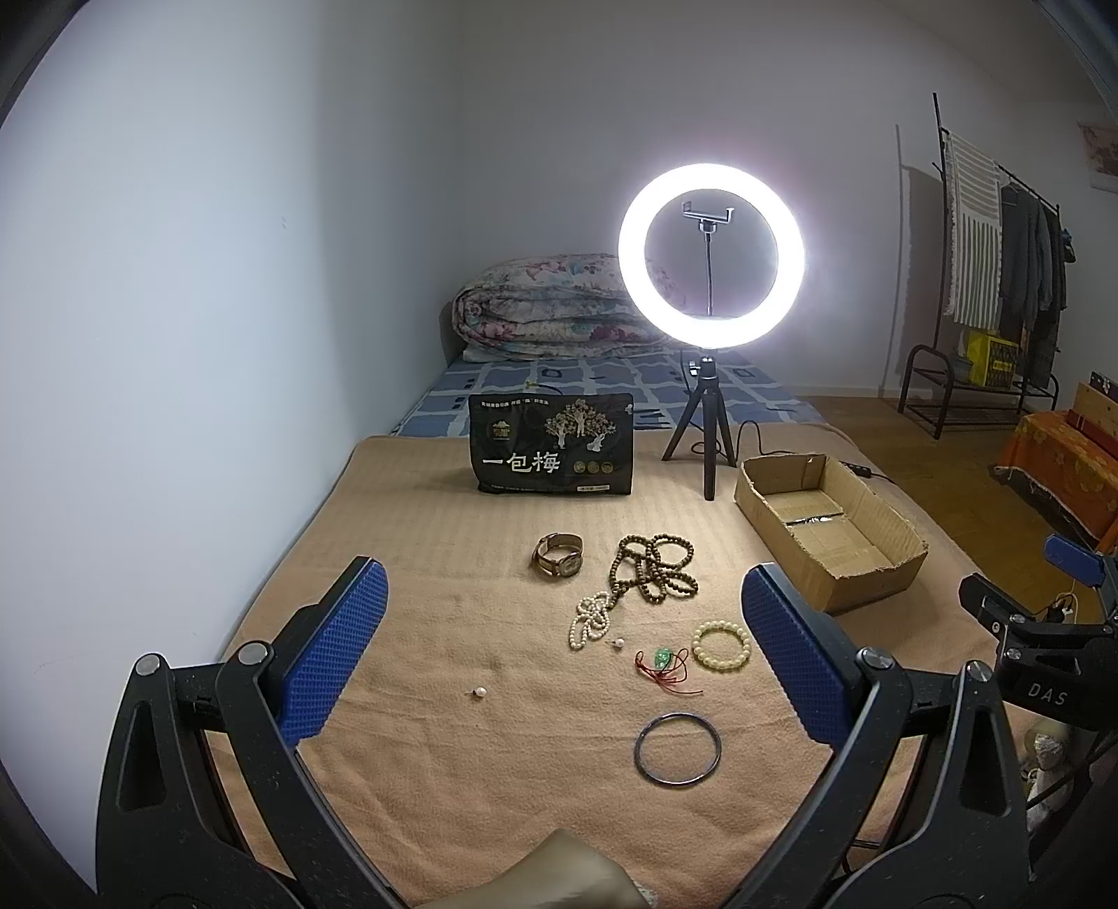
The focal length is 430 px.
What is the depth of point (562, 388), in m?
1.09
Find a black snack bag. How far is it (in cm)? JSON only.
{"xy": [530, 443], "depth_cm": 61.3}
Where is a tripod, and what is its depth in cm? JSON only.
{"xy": [708, 392], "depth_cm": 60.4}
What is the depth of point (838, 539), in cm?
47.5
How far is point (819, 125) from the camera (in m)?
1.32
